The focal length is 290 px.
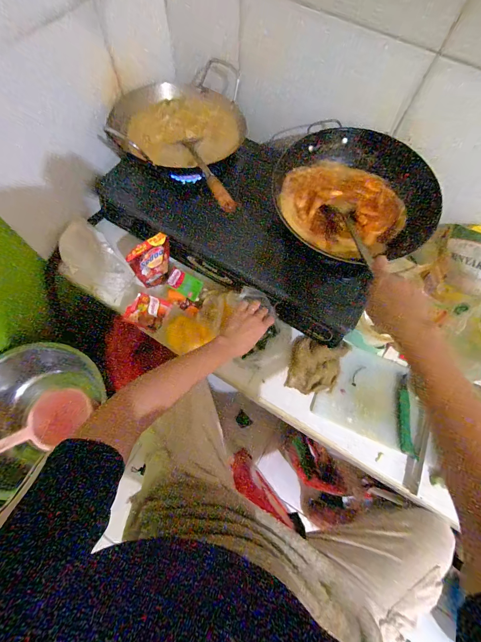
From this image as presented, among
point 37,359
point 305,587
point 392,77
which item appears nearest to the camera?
point 305,587

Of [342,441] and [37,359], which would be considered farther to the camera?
[37,359]

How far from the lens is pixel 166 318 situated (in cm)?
68.0

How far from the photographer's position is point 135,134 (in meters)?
0.655

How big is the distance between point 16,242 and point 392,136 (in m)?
0.878

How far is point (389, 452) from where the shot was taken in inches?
24.45

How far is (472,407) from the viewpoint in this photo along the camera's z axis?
2.198ft

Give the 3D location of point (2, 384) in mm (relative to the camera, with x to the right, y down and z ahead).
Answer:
(-629, 167, 760)

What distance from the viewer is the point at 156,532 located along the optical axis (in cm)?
49.9

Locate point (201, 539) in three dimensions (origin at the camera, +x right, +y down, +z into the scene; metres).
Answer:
(-0.069, 0.381, 0.501)

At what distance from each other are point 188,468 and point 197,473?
2.0 cm

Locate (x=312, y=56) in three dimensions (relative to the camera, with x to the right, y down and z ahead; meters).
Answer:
(0.164, -0.604, 0.655)

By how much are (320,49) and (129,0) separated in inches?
16.77

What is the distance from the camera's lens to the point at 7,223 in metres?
0.617

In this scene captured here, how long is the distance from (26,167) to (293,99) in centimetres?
63.8

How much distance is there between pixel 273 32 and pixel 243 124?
18.3 cm

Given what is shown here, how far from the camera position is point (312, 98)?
2.311 ft

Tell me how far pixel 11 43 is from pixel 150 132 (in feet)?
0.840

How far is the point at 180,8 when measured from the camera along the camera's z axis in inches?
26.05

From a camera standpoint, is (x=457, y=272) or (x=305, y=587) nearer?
(x=305, y=587)

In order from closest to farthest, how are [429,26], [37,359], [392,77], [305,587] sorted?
[305,587], [429,26], [392,77], [37,359]

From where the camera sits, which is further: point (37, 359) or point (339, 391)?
point (37, 359)

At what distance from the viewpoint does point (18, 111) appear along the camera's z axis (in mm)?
553
